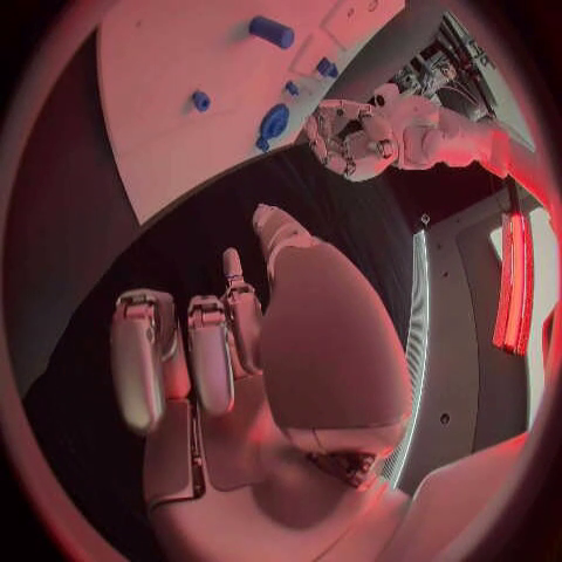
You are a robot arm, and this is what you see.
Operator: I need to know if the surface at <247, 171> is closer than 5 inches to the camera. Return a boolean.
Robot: False
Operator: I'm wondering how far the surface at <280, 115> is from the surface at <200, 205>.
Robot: 7.3 inches.
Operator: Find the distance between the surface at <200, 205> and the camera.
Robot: 9.6 inches.
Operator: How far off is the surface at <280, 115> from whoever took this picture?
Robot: 8.2 inches.
